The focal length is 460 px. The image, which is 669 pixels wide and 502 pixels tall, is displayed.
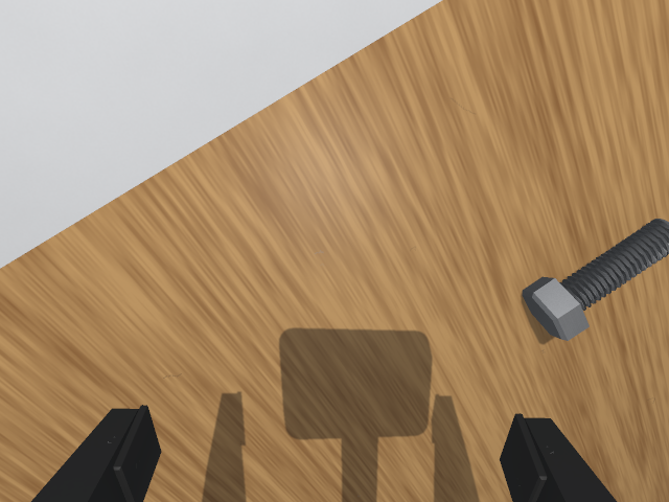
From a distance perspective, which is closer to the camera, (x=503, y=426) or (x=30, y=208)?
(x=30, y=208)

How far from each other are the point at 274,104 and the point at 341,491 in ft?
0.638

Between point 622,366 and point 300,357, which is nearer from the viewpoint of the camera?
point 300,357

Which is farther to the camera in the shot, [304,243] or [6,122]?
[304,243]

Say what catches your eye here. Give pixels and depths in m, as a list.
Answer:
- bolt [595, 280]: 0.197 m

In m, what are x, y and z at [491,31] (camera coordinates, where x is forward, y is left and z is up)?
(0.162, -0.055, 0.077)

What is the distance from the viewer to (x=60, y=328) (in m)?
0.170

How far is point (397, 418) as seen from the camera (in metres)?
0.227

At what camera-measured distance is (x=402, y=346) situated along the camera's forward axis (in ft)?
0.689

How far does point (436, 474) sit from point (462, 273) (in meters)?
0.122

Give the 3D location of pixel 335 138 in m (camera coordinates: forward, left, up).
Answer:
(0.165, 0.000, 0.040)

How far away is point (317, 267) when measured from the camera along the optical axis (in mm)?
184

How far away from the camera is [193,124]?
0.501ft

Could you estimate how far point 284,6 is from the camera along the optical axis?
0.145m

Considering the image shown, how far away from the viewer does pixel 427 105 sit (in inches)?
6.59

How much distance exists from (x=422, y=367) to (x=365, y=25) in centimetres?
14.8

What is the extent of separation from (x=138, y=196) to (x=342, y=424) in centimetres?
13.9

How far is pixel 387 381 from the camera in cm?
21.6
